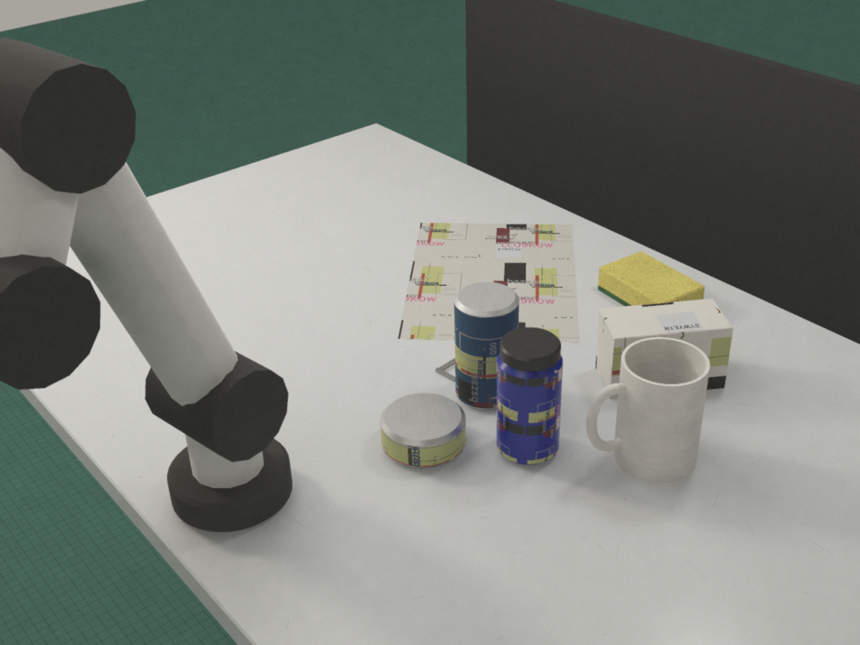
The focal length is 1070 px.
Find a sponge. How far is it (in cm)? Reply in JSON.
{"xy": [646, 282], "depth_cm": 127.1}
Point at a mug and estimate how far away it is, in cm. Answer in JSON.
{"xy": [656, 409], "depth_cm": 97.2}
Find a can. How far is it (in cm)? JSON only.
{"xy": [481, 340], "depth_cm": 106.9}
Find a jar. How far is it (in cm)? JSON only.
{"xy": [529, 395], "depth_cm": 99.1}
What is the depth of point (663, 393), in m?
0.961
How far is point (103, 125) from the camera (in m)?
0.720
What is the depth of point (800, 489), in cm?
100.2
